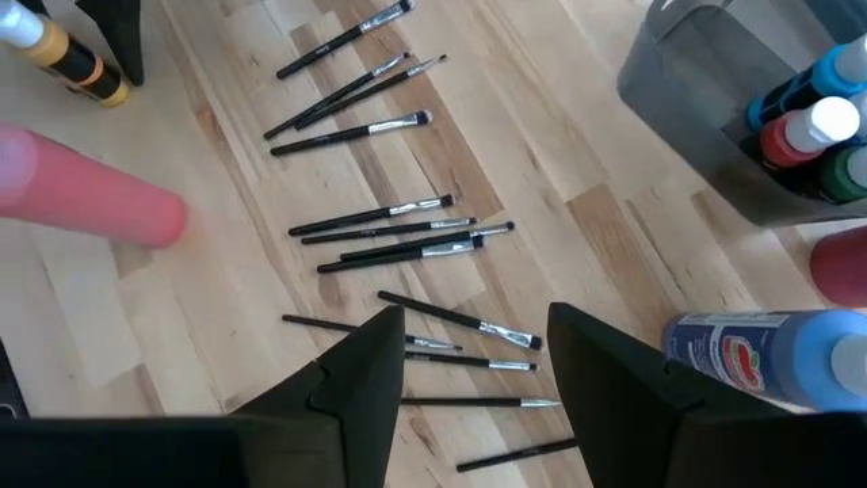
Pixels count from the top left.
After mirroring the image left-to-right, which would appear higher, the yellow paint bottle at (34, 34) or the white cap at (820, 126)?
the yellow paint bottle
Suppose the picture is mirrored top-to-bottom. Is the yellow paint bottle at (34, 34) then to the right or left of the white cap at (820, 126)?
left
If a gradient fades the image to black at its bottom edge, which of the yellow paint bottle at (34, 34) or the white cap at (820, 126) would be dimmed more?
the white cap
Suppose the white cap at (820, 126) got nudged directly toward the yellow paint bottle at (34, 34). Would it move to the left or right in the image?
left
